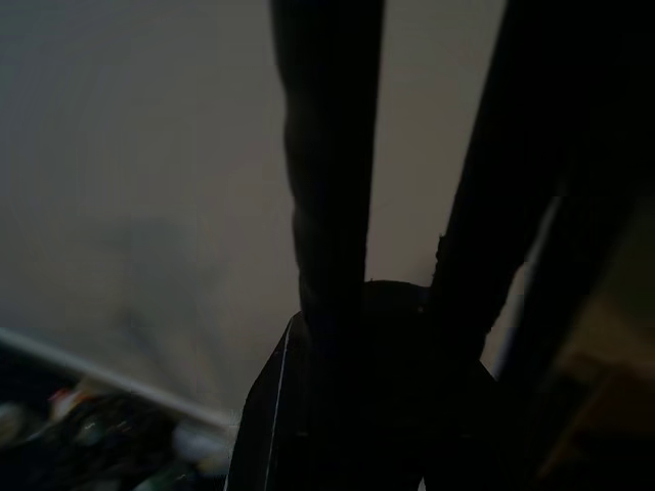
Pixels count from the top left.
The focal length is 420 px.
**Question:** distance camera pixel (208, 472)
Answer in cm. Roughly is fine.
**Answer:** 69cm.

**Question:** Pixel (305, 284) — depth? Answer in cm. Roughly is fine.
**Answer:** 8cm.

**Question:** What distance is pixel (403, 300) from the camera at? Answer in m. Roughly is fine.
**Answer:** 0.08m.

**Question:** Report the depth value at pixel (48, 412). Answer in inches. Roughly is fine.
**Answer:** 32in.

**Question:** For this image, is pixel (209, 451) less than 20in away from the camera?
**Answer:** No.

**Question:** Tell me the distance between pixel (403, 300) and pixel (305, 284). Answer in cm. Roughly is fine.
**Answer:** 2cm.

